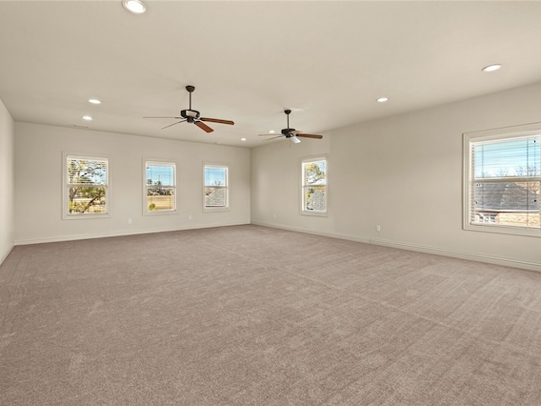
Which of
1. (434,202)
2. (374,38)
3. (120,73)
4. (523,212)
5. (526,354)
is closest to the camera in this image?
(526,354)

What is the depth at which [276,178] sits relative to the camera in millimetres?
8552

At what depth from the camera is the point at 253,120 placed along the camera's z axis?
19.3 feet

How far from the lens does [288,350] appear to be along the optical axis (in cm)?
197

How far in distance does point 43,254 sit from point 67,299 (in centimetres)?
286

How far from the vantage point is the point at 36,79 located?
3636mm

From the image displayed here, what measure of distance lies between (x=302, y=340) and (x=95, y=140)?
7.01 metres

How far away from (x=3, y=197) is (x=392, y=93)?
22.2 feet

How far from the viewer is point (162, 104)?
15.5 feet

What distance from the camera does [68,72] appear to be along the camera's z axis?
3433 millimetres

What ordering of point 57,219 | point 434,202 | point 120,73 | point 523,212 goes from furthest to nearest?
point 57,219, point 434,202, point 523,212, point 120,73

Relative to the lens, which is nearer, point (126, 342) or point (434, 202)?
point (126, 342)

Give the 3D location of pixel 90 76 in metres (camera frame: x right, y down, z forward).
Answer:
(-2.43, -1.71, 3.56)

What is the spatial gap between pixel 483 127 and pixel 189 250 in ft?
18.3

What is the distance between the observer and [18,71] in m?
3.36

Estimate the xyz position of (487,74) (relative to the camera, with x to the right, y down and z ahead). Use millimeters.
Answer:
(2886, -1712, 3715)

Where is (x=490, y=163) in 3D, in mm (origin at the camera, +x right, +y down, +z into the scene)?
(3599, -648, 4554)

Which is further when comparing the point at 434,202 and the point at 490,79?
the point at 434,202

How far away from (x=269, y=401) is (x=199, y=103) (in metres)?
4.47

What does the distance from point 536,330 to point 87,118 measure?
24.6 ft

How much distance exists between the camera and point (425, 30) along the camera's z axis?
2660 mm

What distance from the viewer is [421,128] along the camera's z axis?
5242mm
